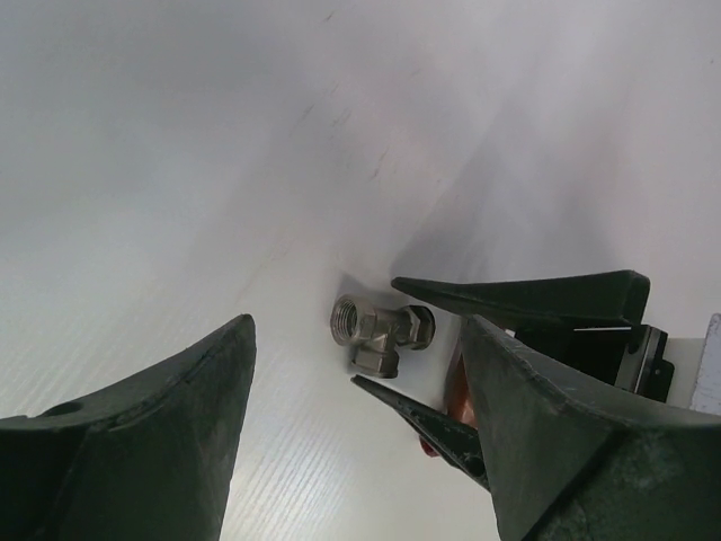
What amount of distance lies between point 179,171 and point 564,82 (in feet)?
0.908

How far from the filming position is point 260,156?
7.79 inches

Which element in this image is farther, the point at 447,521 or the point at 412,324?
the point at 447,521

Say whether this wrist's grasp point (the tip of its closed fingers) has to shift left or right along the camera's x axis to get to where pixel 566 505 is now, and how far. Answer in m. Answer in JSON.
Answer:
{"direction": "right", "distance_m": 0.036}

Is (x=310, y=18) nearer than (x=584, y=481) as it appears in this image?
No

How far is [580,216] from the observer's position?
35.4cm

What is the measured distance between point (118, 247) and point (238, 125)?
0.071 m

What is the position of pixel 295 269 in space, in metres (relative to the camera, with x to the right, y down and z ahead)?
(-0.034, -0.001, 0.216)

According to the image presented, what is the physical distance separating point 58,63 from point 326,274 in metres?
0.137

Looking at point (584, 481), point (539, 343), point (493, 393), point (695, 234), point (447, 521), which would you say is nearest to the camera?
point (584, 481)

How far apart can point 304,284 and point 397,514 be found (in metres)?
0.173

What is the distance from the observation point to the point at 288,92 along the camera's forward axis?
201mm

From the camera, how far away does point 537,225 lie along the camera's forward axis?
1.056 ft

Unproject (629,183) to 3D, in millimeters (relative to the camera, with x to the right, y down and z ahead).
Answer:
(239, -79, 391)

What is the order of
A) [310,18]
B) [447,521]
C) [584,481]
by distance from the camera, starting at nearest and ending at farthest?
[584,481] < [310,18] < [447,521]

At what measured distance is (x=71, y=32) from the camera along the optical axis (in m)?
0.153

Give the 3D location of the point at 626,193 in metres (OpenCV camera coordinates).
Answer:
(0.236, -0.070, 0.391)

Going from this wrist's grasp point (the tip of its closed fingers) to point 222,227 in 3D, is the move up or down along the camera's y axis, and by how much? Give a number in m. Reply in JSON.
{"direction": "up", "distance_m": 0.038}

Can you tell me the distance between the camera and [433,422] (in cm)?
20.2

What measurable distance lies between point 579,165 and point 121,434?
1.179ft

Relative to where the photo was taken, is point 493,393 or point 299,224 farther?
point 299,224

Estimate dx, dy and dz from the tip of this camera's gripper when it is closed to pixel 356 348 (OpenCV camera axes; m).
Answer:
(-0.002, 0.024, 0.095)

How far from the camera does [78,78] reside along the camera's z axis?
15.6 cm

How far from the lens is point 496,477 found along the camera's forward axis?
11.2 cm

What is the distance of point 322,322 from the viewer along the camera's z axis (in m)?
0.230

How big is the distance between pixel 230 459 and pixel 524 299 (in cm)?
14.1

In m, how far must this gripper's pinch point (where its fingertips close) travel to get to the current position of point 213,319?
0.081
